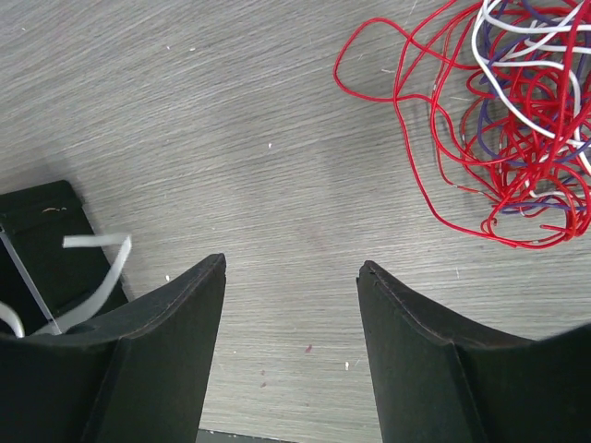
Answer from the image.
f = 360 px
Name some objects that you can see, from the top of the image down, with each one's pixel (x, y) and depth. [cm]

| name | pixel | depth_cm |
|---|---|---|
| tangled red wire | [524, 139] | 18.6 |
| black box | [34, 221] | 30.7 |
| white cable tie | [89, 308] | 33.6 |

